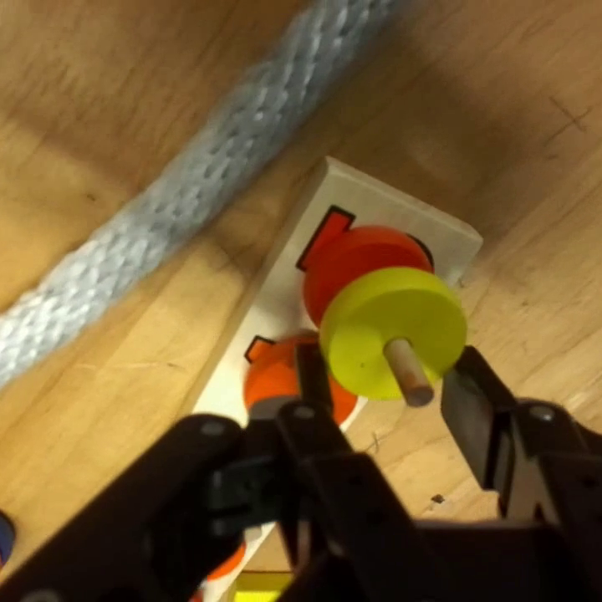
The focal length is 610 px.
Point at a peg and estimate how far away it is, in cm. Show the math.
Pixel: (407, 373)
Opposite edges: (393, 340), (424, 406)
Size in the image = √((424 - 393)² + (406 - 340)²) = 73 px
Actual size ≈ 1.8 cm
Distance from the camera = focal length × actual size / size in the image = 610 × 1.8 / 73 = 15.0 cm
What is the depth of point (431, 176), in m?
0.178
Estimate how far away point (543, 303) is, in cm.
20.8
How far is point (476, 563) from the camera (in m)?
0.088
